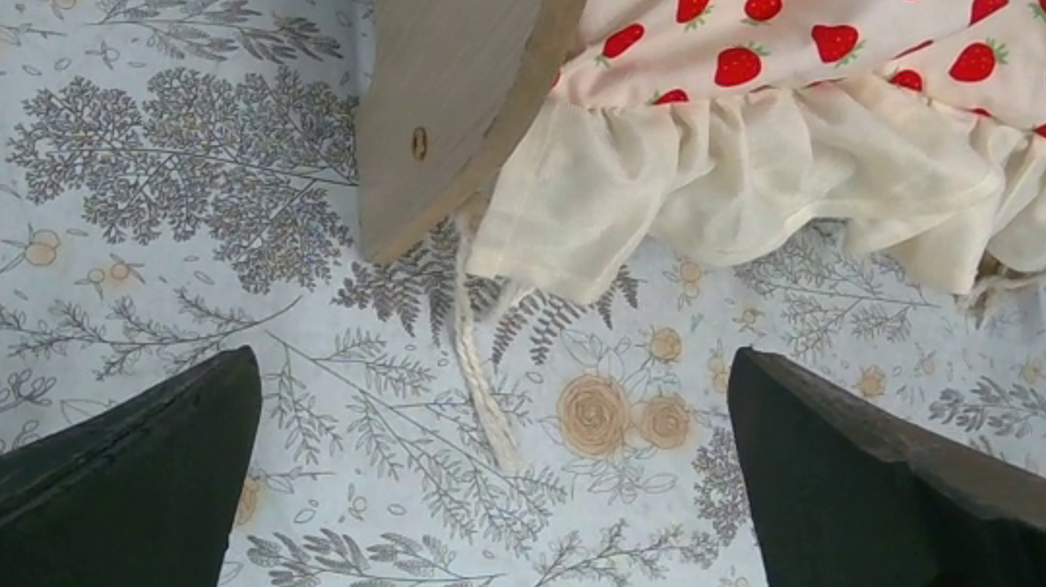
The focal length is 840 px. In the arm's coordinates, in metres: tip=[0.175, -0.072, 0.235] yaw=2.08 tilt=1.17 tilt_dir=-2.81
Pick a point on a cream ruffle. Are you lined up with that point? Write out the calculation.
Cream ruffle: pixel (706, 175)
Where the gripper would land if it went straight down: (300, 439)
Offset right in the image ≈ 0.127 m
Offset up in the image ≈ 0.094 m
Image right, in the arm's axes = (cos(yaw), sin(yaw)) = (cos(2.08), sin(2.08)) = (-0.487, 0.873)
Image up, in the arm's axes = (-sin(yaw), cos(yaw)) = (-0.873, -0.487)
Move = offset right × image right + offset up × image up = 0.127 × (-0.487, 0.873) + 0.094 × (-0.873, -0.487) = (-0.144, 0.065) m
Target = tip + move = (0.175, -0.072) + (-0.144, 0.065) = (0.031, -0.007) m
Length of the move = √((-0.144)² + 0.065²) = 0.158 m
Lined up (within 0.02 m)? 0.158 ≥ 0.02, so no
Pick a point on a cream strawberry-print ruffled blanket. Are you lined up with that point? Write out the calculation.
Cream strawberry-print ruffled blanket: pixel (928, 30)
Where the gripper would land if it went straight down: (300, 439)
Offset right in the image ≈ 0.195 m
Offset up in the image ≈ 0.143 m
Image right, in the arm's axes = (cos(yaw), sin(yaw)) = (cos(2.08), sin(2.08)) = (-0.487, 0.873)
Image up, in the arm's axes = (-sin(yaw), cos(yaw)) = (-0.873, -0.487)
Move = offset right × image right + offset up × image up = 0.195 × (-0.487, 0.873) + 0.143 × (-0.873, -0.487) = (-0.220, 0.101) m
Target = tip + move = (0.175, -0.072) + (-0.220, 0.101) = (-0.045, 0.029) m
Length of the move = √((-0.220)² + 0.101²) = 0.242 m
Lined up (within 0.02 m)? 0.242 ≥ 0.02, so no
